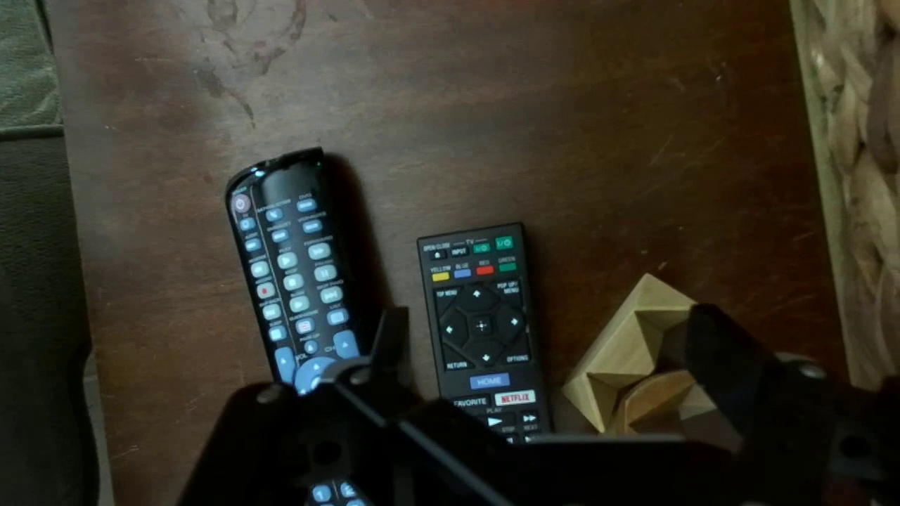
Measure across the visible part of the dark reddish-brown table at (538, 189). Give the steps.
Actual span ≈ 34.2 cm
Edge pixels: (82, 256), (811, 149)
Span in pixels = √((811 - 82)² + (256 - 149)²) = 737 px
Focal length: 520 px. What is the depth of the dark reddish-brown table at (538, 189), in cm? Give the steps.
Depth = focal length · actual span / span in pixels = 520 · 34.2 / 737 = 24.1 cm
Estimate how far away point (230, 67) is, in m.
0.247
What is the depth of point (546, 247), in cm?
22.6
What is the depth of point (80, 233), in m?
0.266
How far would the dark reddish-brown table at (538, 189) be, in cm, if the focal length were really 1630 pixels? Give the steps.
Depth = focal length · actual span / span in pixels = 1630 · 34.2 / 737 = 75.6 cm
